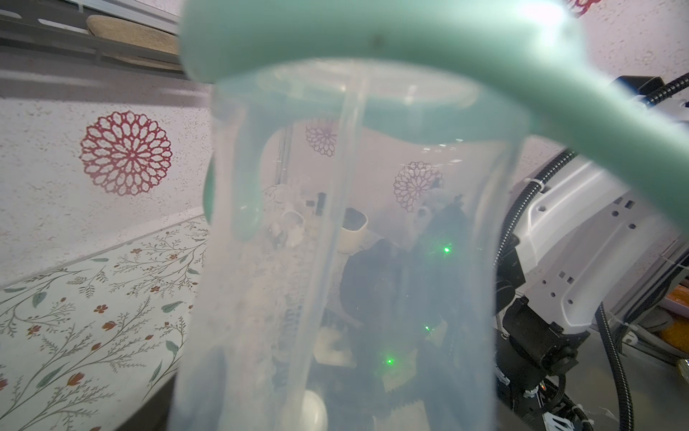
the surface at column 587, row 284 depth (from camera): 29.2 cm
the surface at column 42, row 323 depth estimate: 35.1 cm
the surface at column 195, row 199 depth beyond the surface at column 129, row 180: 15.5 cm
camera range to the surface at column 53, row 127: 40.0 cm
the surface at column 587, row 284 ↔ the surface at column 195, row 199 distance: 79.8 cm
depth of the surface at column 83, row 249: 48.5 cm
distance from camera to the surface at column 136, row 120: 49.9 cm
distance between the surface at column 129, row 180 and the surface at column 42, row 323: 27.8 cm
